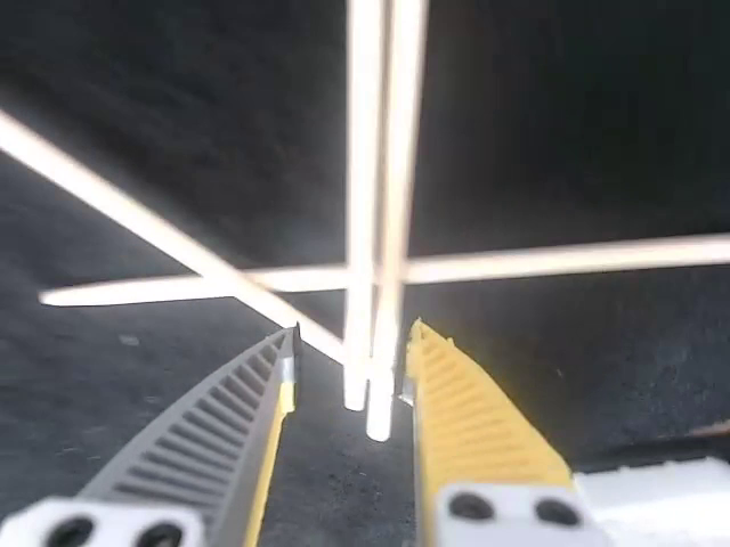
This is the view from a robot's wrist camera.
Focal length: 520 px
Q: Which one is closer to the lens, the spot at pixel (537, 468) or the spot at pixel (79, 475), in this image?
A: spot at pixel (537, 468)
Q: distance from camera to the spot at pixel (691, 17) (m)?
A: 0.120
Q: Depth ordering question: the spot at pixel (215, 488) in front of the spot at pixel (286, 153) relative to the camera?
A: Yes
Q: Is the spot at pixel (55, 272) at less than 0.22 metres from the camera?
A: Yes
Q: Could you check if the spot at pixel (63, 415) is closer to the camera than 0.1 metres?
A: No
